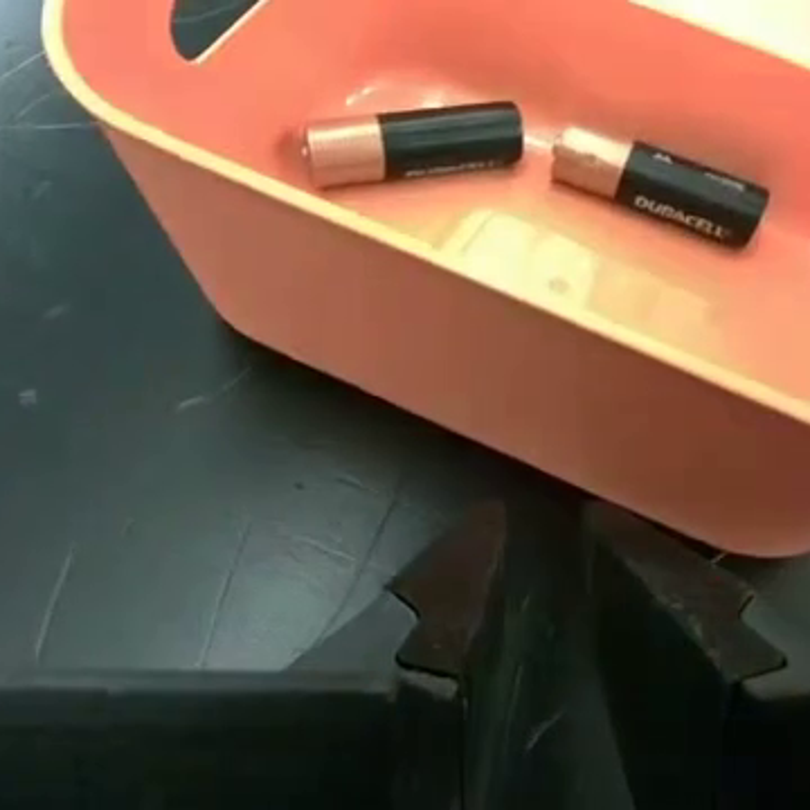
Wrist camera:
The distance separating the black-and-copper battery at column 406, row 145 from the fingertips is 10.0 cm.
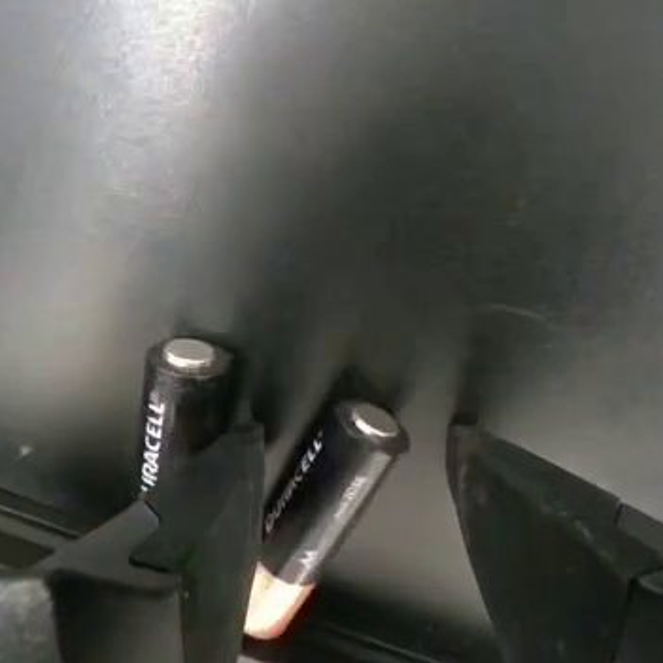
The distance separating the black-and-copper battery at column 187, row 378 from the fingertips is 3.4 cm.
